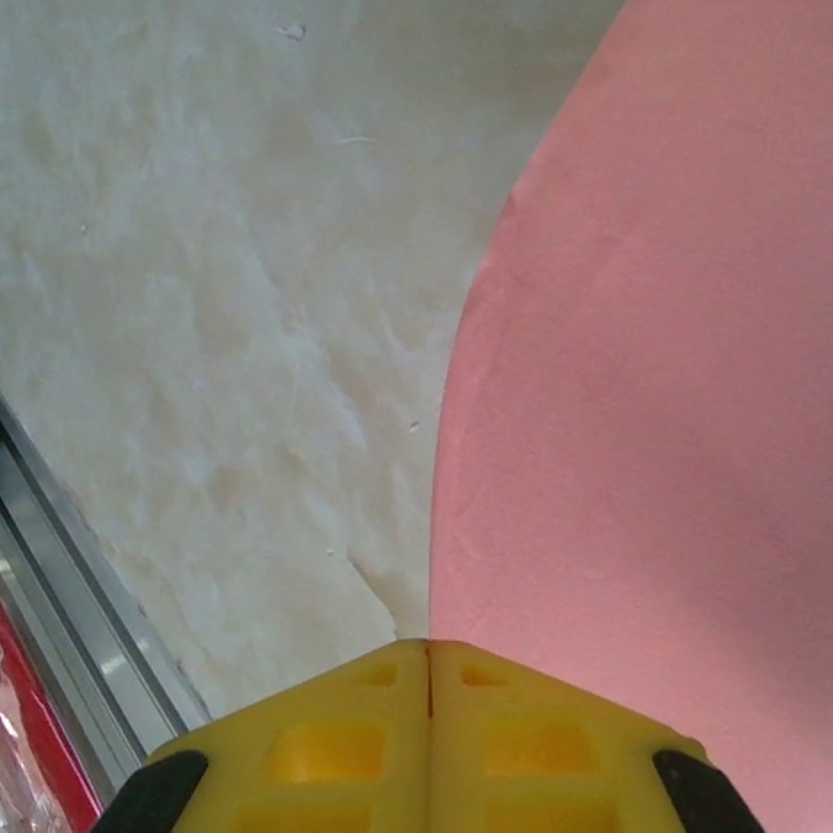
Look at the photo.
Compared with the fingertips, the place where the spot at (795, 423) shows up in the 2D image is higher.
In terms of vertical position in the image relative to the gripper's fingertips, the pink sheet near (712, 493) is further up.
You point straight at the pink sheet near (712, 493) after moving 4.6 cm right and 1.2 cm up.
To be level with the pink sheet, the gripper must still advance 2.6 cm.
